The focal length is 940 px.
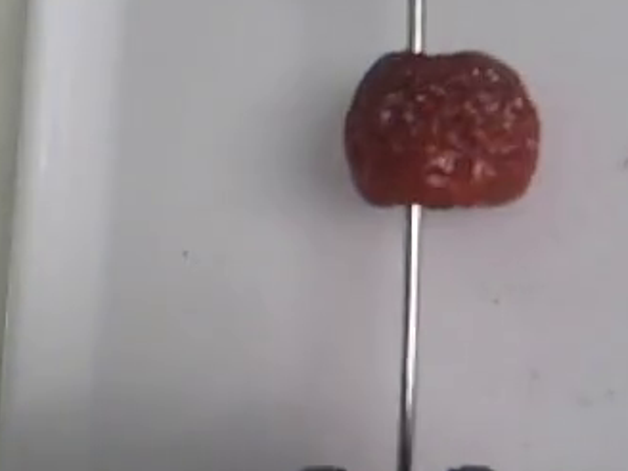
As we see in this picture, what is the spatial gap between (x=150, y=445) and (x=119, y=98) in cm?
7.1

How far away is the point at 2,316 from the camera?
0.229m

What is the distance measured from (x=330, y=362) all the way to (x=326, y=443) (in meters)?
0.014

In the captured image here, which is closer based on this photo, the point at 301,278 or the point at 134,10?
the point at 301,278

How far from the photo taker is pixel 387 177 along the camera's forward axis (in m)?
0.124

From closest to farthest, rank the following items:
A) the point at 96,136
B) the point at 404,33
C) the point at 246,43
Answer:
1. the point at 404,33
2. the point at 246,43
3. the point at 96,136

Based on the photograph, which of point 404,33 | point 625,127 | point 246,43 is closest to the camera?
point 625,127

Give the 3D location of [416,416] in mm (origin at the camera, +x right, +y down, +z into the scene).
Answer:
(17, 30, 152)

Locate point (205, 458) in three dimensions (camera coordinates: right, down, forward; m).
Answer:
(-0.021, 0.043, 0.183)

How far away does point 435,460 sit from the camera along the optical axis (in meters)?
0.151

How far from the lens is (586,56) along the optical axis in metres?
0.138

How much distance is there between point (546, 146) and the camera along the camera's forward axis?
0.141 meters

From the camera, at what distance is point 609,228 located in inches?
5.30

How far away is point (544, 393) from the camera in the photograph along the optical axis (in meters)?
0.140

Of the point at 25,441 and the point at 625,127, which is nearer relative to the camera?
the point at 625,127

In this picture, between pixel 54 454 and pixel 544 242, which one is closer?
pixel 544 242

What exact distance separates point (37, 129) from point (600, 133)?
120 millimetres

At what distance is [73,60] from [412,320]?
9.7 centimetres

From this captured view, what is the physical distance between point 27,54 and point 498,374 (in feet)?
0.403

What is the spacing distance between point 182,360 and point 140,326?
14 millimetres

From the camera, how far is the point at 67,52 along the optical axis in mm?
203

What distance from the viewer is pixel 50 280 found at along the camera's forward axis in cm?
20.4

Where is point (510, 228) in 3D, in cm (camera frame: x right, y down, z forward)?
(3.0, -0.1, 14.4)
